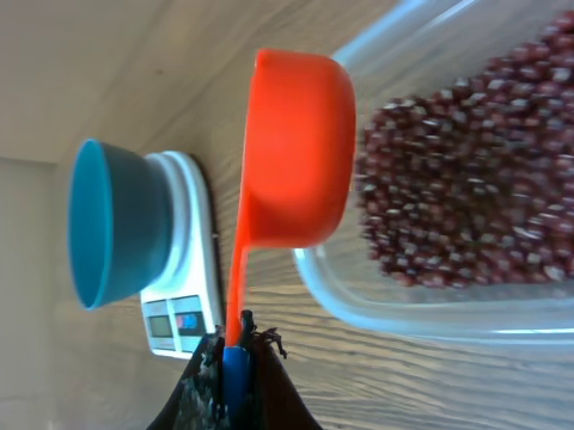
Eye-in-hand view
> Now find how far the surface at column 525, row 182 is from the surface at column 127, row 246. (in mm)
277 mm
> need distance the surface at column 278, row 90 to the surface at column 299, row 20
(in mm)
222 mm
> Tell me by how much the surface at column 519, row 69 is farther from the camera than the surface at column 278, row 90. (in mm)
56 mm
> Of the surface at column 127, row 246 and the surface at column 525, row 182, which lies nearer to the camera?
the surface at column 525, row 182
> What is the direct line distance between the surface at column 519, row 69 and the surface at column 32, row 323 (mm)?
1127 mm
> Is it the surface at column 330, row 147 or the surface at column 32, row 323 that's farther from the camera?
the surface at column 32, row 323
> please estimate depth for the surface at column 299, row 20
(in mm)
294 mm
